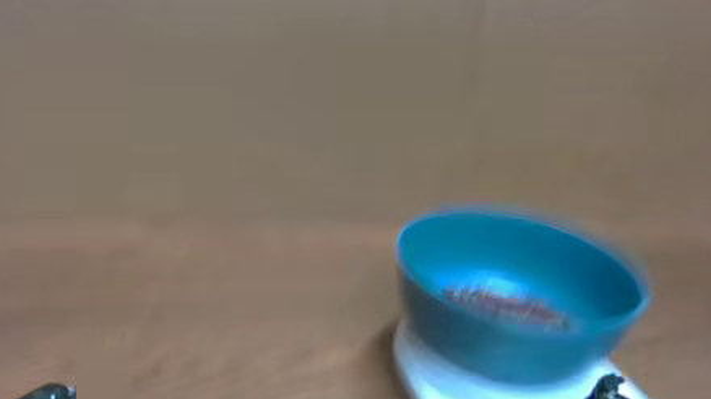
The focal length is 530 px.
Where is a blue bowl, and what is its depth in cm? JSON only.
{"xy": [504, 252], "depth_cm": 44.5}
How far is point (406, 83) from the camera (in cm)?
60.2
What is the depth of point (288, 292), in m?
0.500
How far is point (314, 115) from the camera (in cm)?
59.8
